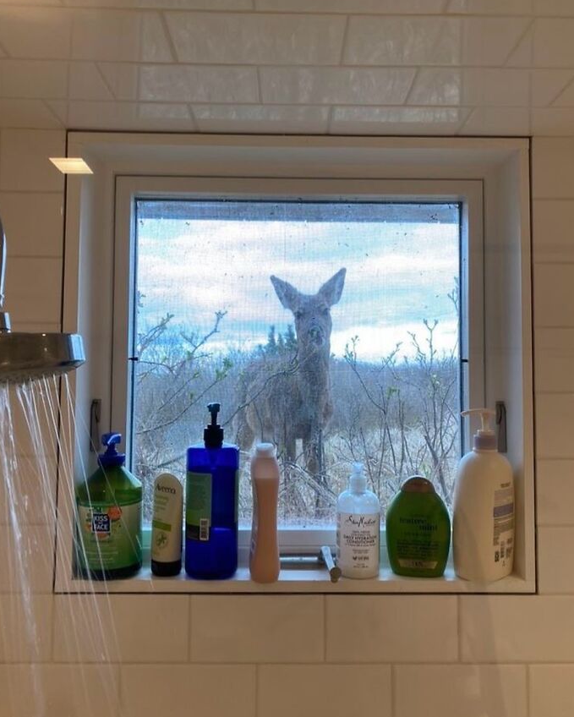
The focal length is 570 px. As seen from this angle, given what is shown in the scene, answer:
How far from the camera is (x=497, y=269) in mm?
1041

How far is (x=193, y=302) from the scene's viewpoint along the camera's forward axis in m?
1.06

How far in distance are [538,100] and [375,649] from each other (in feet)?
2.87

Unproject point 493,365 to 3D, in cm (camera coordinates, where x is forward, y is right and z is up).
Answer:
(104, 38, -1)

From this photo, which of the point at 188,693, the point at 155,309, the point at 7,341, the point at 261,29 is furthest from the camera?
the point at 155,309

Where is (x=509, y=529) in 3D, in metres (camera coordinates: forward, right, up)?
(0.93, 0.36, -0.28)

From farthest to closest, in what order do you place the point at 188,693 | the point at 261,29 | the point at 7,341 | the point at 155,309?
the point at 155,309 → the point at 188,693 → the point at 261,29 → the point at 7,341

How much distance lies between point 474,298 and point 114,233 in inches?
26.6

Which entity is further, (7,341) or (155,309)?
(155,309)

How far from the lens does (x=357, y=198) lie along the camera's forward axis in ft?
3.52

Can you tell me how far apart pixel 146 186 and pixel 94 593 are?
2.31ft

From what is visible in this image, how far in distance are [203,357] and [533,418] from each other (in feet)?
1.91

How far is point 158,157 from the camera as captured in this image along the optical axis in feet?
3.33

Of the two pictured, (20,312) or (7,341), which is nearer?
(7,341)

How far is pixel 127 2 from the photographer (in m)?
0.63

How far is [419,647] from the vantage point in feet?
2.99

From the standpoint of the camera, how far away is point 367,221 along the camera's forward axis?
42.5 inches

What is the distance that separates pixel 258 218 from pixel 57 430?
519 mm

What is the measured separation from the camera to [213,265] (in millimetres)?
1066

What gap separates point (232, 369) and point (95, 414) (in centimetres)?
25

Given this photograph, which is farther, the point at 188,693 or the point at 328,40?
the point at 188,693

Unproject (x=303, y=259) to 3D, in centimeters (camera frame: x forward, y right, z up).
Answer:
(107, 3, 19)

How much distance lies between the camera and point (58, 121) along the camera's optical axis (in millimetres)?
919
